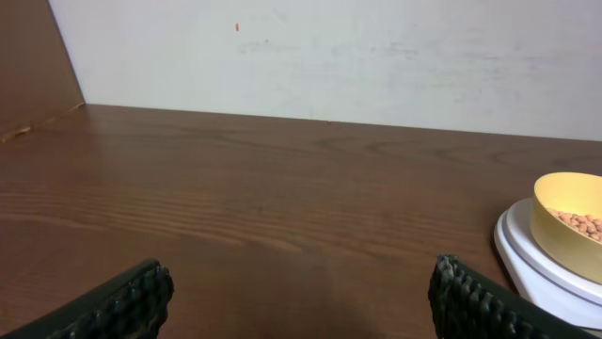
Forward gap along the gripper's pointing direction between gripper tips and the round pale yellow-green bowl located at 567,191? Report lengths in centimeters. Roughly is fine.

About 20 centimeters along the axis.

Tell me the sideways offset of the round pale yellow-green bowl located at 567,191 relative to the end effector. Report lengths in centimeters. Roughly is fine.

About 27 centimeters right, I think.

Hand frame: the white scale located at 567,295's up/down offset from the tool axis? Report lengths in centimeters. Roughly is fine.

Nudge it 14 centimeters down.

Does reaching the white scale located at 567,295 mean moving the hand left or right?

The answer is right.

